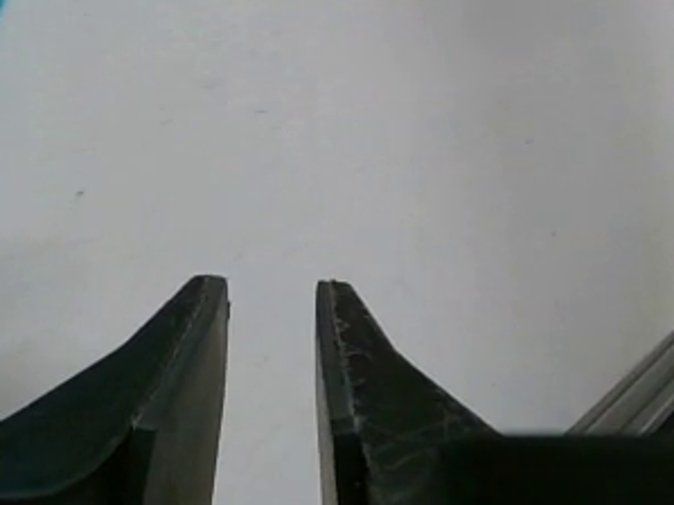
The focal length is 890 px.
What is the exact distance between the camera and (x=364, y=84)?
0.318 meters

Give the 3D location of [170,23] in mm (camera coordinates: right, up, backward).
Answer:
(-48, 66, -248)

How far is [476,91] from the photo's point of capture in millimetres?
379

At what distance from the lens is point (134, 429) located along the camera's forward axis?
0.084 m

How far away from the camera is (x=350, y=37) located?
31.1 centimetres

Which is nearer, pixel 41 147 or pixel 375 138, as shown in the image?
pixel 41 147

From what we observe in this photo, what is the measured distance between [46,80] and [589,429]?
37.3 centimetres

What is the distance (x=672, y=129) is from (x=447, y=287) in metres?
0.270

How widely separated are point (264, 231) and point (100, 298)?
0.214 ft

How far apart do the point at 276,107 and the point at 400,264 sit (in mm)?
90

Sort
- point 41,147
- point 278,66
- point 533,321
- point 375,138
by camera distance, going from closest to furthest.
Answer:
1. point 41,147
2. point 278,66
3. point 375,138
4. point 533,321

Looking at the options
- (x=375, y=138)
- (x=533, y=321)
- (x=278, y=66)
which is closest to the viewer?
(x=278, y=66)

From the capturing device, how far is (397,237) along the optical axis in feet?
1.119

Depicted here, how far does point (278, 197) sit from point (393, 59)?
80mm

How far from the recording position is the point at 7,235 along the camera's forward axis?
0.214 metres

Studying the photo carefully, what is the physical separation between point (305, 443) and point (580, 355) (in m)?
0.218

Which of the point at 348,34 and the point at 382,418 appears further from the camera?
the point at 348,34

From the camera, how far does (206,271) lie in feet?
0.871

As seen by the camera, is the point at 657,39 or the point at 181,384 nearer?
the point at 181,384

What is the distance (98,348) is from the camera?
0.778 feet

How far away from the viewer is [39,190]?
0.220 m

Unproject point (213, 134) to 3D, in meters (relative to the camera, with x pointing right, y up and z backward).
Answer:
(-0.037, 0.036, -0.264)

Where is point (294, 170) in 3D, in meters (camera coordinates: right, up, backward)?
(-0.014, 0.028, -0.293)
